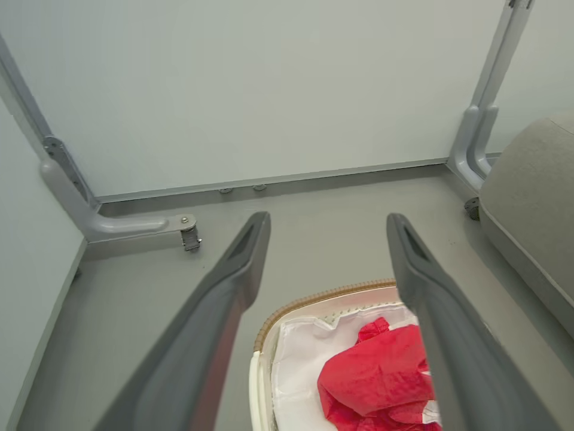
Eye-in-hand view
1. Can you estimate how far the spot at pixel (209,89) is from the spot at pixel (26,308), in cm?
That's roughly 47 cm.
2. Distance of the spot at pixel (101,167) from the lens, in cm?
Depth: 67 cm.
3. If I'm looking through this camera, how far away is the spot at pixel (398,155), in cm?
78 cm or so.
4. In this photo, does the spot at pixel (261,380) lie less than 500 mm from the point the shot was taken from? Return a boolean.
True
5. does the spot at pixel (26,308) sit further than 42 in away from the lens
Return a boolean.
False
